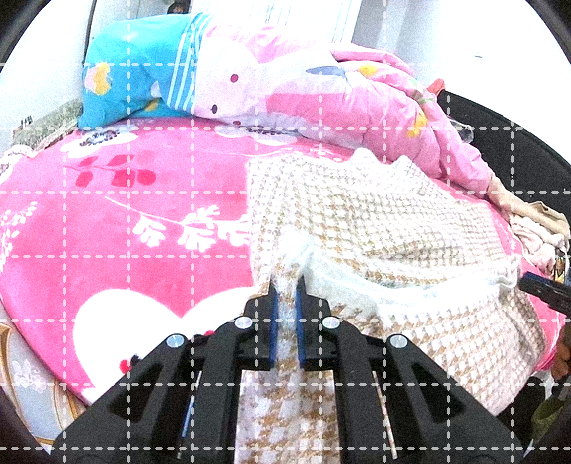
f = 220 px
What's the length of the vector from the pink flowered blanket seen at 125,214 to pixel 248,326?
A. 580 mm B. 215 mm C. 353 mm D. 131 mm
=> B. 215 mm
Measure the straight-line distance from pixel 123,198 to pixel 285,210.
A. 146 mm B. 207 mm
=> B. 207 mm
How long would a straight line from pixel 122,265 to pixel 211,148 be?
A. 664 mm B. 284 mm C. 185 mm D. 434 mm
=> B. 284 mm
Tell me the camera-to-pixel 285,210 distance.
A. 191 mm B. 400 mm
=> A. 191 mm
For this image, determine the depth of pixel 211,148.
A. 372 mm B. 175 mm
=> A. 372 mm
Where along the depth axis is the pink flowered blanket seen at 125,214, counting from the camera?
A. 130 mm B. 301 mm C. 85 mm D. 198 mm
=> D. 198 mm
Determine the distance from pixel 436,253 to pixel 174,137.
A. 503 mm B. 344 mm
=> A. 503 mm
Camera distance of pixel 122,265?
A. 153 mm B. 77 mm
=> A. 153 mm
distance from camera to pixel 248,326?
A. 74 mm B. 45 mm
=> A. 74 mm
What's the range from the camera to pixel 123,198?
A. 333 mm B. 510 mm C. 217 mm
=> C. 217 mm
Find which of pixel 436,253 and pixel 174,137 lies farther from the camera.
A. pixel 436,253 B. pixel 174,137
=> B. pixel 174,137
